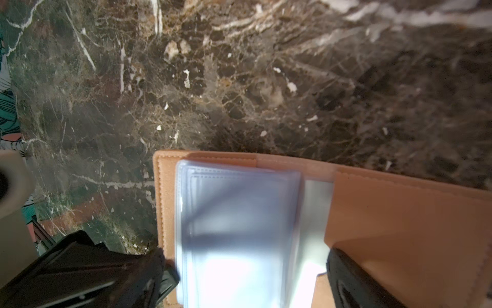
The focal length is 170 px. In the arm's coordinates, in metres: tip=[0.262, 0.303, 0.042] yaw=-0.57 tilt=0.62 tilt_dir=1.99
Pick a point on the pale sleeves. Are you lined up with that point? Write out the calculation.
Pale sleeves: pixel (234, 213)
Spot straight below the gripper: (249, 250)
Error right in the image ≈ -0.008 m
Error up in the image ≈ 0.021 m
Image right, in the arm's axes = (cos(yaw), sin(yaw)) = (cos(-0.57), sin(-0.57)) = (0.842, -0.540)
Image up, in the arm's axes = (-sin(yaw), cos(yaw)) = (0.540, 0.842)
Move = error right × image right + error up × image up = -0.008 × (0.842, -0.540) + 0.021 × (0.540, 0.842) = (0.005, 0.022) m
New position = tip + move = (0.262, 0.303) + (0.005, 0.022) = (0.267, 0.325) m
Distance to move = √(0.005² + 0.022²) = 0.023 m
Lined up (within 0.02 m)? 0.023 ≥ 0.02, so no
